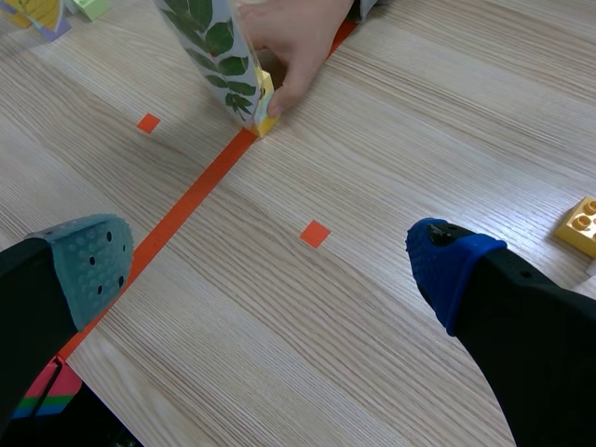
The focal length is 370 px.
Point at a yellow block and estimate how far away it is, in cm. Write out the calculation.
Pixel: (264, 121)
Edge pixels: (262, 136), (269, 73)
Span in the image = sqrt((269 - 262)^2 + (136 - 73)^2) = 63 px
Actual span: about 6.1 cm
Distance = focal length * actual span / span in the image = 370 * 6.1 / 63 = 35.8 cm
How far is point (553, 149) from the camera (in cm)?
31.8
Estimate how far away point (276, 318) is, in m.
0.293
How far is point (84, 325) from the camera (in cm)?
9.8
